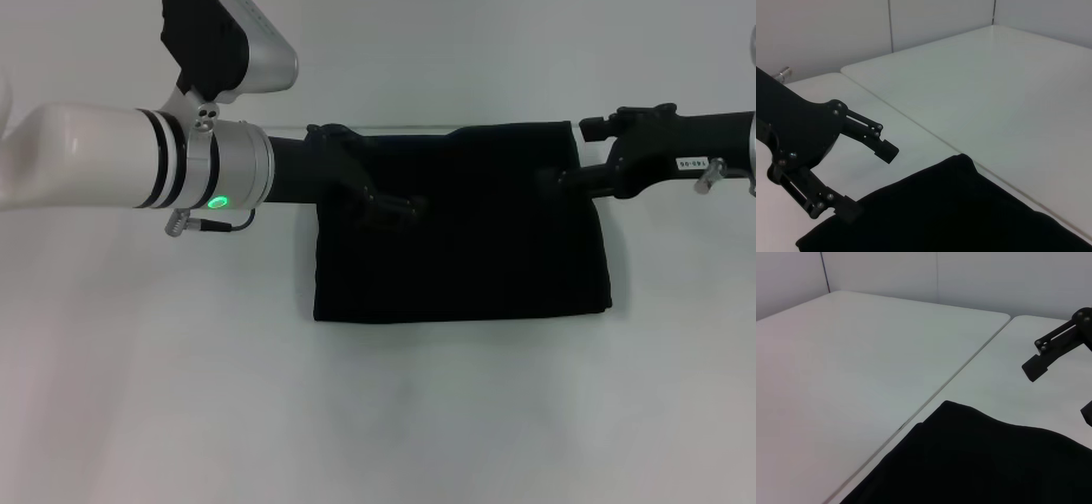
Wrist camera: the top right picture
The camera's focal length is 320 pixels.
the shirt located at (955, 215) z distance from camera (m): 0.36
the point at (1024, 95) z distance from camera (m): 0.65
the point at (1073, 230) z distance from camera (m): 0.37
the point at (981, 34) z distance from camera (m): 0.99
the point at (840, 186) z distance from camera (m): 0.43
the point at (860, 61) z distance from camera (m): 0.86
